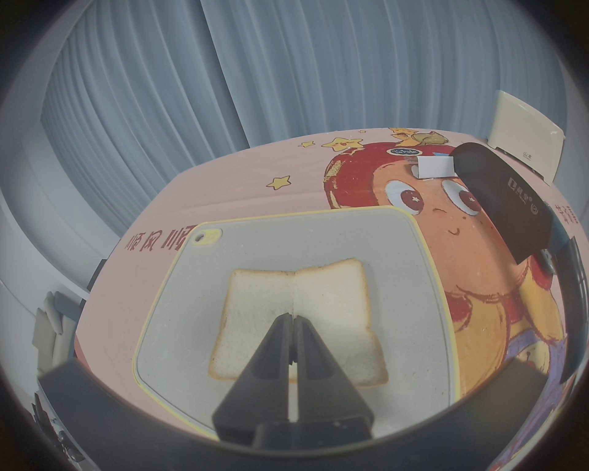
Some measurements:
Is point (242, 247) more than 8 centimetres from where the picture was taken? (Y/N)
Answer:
Y
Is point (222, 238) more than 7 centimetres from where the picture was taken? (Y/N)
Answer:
Y
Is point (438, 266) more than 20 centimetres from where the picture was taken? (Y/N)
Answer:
N
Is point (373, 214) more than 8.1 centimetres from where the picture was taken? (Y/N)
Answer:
Y
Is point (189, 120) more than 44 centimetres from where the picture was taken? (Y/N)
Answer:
Y
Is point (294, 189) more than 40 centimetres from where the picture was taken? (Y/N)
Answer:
N
